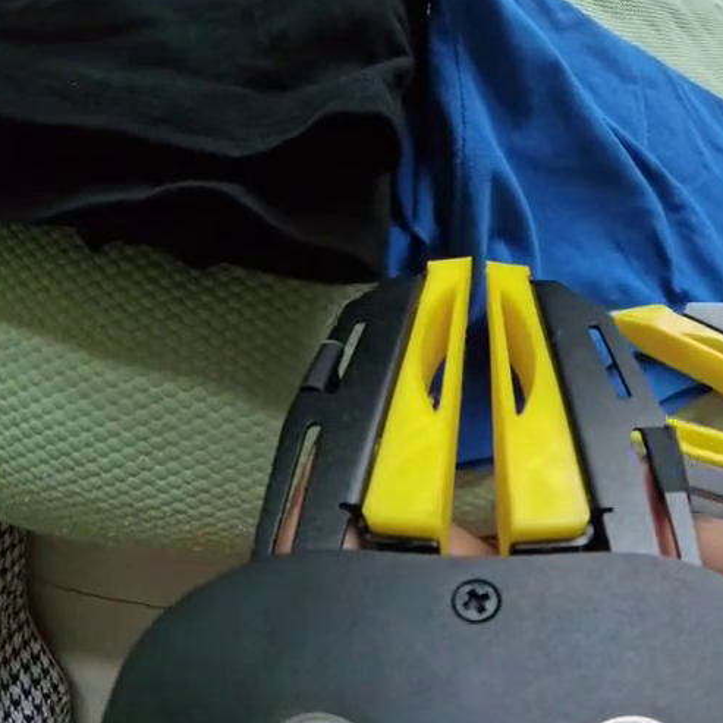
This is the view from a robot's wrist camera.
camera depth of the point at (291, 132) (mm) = 162
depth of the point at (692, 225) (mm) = 278
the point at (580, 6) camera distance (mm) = 300
